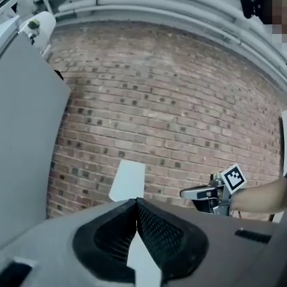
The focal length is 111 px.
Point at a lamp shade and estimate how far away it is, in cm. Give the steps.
Pixel: (128, 181)
Edges: (113, 180), (144, 182)
Span in pixels = √((144 - 113)² + (182 - 180)²) = 31 px
Real span ≈ 13.4 cm
Distance = focal length × real span / span in pixels = 111 × 13.4 / 31 = 48.0 cm
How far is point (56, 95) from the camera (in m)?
0.547
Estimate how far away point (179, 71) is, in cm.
74.4
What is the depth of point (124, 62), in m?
0.762
